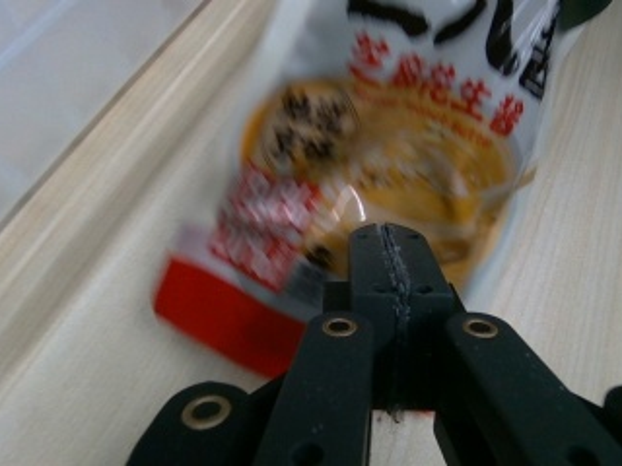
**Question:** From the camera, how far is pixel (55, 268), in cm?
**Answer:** ~13.5 cm.

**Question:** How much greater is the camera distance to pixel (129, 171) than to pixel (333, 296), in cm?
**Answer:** ~6.9 cm.

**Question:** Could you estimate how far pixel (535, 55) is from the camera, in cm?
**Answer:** ~9.1 cm.

